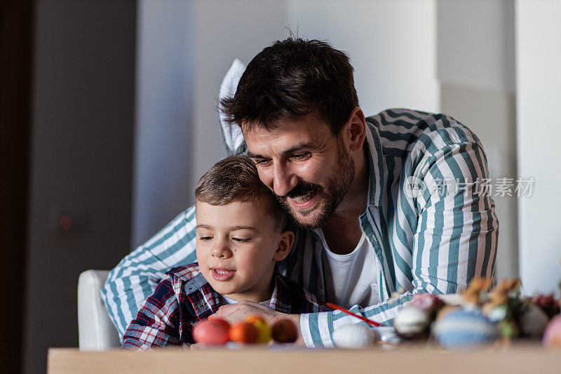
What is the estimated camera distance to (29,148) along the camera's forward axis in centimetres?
244

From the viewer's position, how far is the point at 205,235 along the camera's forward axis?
136cm

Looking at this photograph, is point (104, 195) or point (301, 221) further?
point (104, 195)

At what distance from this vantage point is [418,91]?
2.47 meters

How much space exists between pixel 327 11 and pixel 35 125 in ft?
4.41

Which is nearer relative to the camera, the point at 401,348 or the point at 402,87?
the point at 401,348

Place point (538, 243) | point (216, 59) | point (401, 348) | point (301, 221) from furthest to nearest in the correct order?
point (216, 59)
point (538, 243)
point (301, 221)
point (401, 348)

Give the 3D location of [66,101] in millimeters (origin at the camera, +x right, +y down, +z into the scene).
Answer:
(-865, -346, 2514)

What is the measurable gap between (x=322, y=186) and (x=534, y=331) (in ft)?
2.44

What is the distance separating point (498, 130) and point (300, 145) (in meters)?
1.73

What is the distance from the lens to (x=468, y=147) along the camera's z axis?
1.36 meters

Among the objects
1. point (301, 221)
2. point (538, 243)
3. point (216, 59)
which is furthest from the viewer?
point (216, 59)

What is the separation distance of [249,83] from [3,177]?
4.89 feet

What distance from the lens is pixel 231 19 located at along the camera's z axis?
8.20 feet

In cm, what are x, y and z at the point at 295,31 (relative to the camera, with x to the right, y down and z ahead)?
(7, -68, 272)

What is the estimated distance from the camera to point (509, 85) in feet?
8.95

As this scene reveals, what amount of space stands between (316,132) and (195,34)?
128 centimetres

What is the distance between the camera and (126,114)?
8.70 feet

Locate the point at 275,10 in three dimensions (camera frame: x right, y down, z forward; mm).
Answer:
(-20, -773, 2727)

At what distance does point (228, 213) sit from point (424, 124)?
511 mm

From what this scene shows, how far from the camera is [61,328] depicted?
2410mm

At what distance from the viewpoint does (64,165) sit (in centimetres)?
249

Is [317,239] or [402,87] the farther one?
[402,87]
